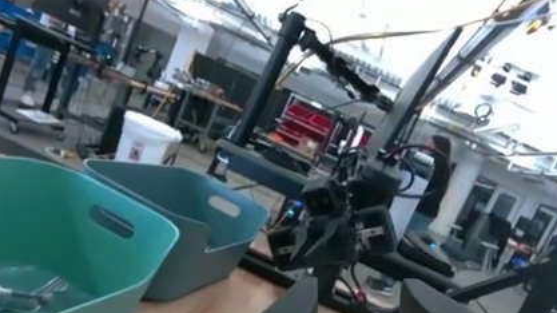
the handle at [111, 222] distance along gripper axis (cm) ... 35.2
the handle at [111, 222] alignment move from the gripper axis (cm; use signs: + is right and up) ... [-24.5, -11.0]
